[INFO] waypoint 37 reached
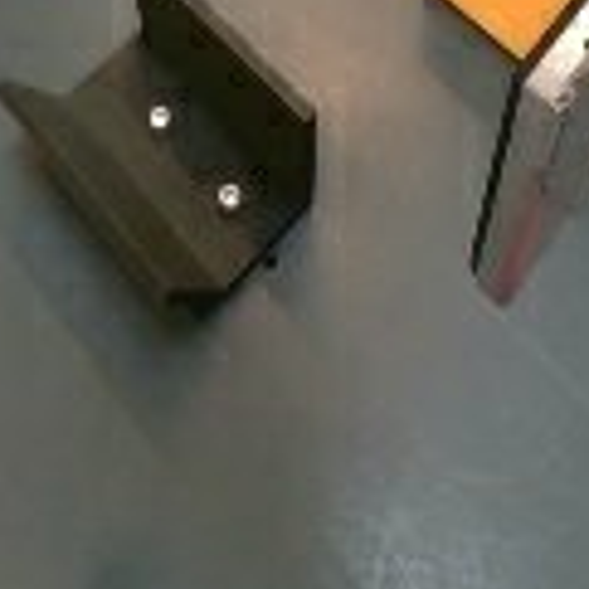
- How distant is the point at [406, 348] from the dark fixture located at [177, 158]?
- 128mm
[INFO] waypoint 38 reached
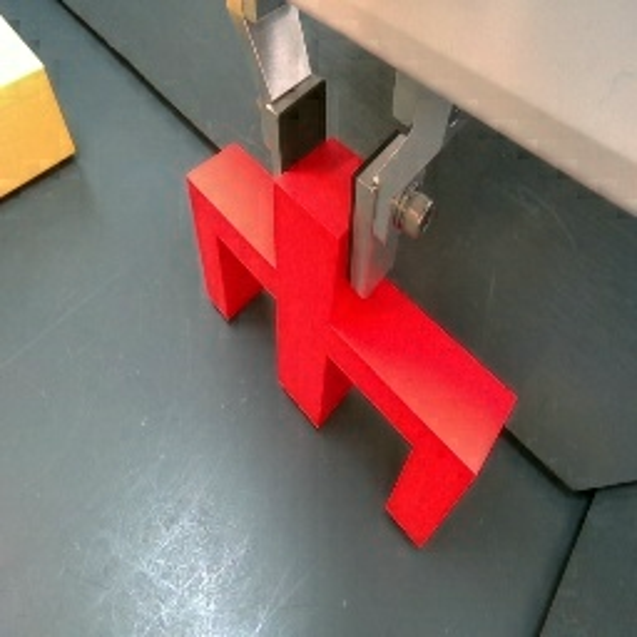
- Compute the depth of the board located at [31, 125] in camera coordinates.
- 257mm
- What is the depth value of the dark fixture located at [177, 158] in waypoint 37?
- 363mm
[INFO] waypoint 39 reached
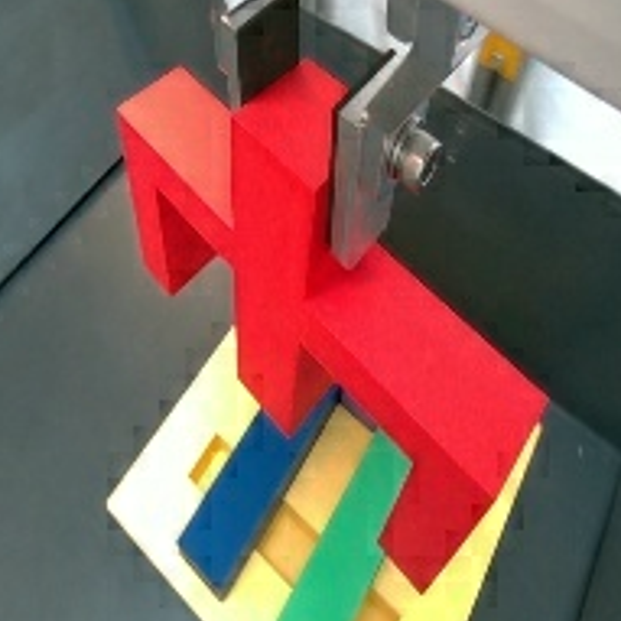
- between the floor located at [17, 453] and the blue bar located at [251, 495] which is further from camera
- the floor
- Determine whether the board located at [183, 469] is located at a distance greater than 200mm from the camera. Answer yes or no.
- yes
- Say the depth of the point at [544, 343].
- 438mm
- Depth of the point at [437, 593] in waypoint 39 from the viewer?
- 340mm
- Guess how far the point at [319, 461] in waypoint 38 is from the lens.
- 199mm
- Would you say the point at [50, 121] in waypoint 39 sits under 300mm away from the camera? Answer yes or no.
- no
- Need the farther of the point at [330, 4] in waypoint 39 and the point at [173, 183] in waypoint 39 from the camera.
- the point at [330, 4] in waypoint 39
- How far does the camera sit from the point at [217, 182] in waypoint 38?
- 185mm
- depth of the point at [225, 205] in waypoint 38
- 178mm
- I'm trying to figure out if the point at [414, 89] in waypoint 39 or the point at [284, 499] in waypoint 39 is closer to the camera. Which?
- the point at [414, 89] in waypoint 39
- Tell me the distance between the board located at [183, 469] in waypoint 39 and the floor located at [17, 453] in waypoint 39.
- 164mm
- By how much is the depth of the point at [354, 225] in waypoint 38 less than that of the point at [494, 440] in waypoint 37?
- 187mm
